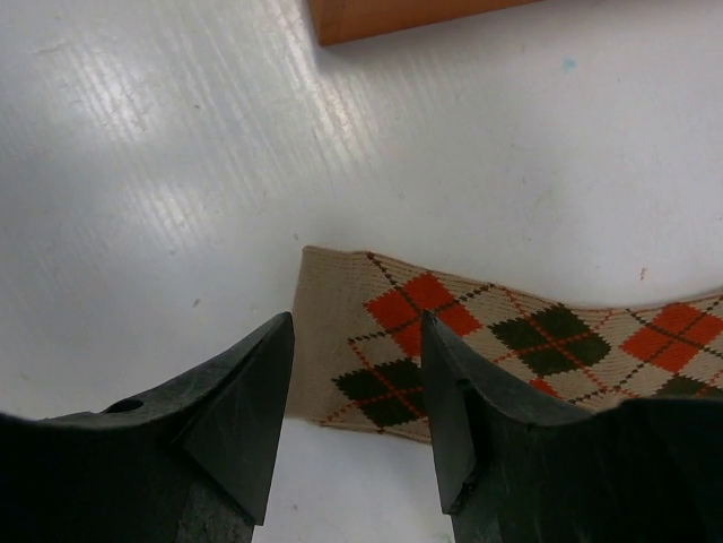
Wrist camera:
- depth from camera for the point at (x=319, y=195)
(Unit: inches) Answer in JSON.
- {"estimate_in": 7.4}
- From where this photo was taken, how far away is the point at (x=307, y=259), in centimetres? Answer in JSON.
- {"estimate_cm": 17.9}
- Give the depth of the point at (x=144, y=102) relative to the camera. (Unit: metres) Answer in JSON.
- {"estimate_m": 0.173}
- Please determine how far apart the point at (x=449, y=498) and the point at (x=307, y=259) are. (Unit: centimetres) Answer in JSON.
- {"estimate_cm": 10.8}
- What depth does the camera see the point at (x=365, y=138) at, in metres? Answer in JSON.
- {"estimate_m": 0.186}
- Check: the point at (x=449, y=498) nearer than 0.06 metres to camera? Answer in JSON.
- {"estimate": false}
